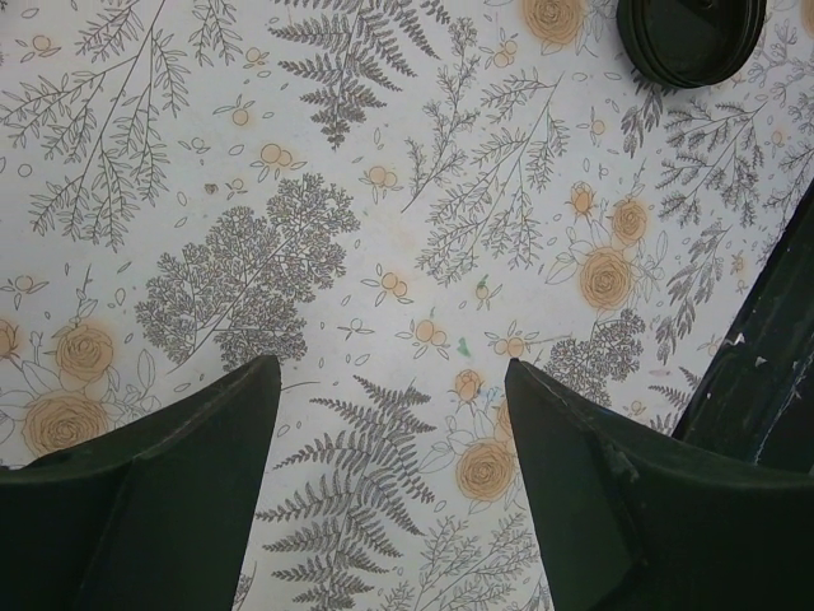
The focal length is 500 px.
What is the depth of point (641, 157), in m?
0.328
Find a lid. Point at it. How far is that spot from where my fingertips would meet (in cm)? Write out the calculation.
Where the fingertips would meet: pixel (392, 370), depth ≈ 14.9 cm
Lid: pixel (693, 38), depth ≈ 31.4 cm
Forward = object depth − fingertip depth = 31.4 − 14.9 = 16.5 cm
Right of the fingertips ≈ 19.1 cm
Down from the fingertips ≈ -19.1 cm
Straight-line distance = √(forward² + right² + down²) = √(16.5² + 19.1² + (-19.1)²) = 31.7 cm
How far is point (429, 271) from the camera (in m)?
0.297
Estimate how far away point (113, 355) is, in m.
0.258
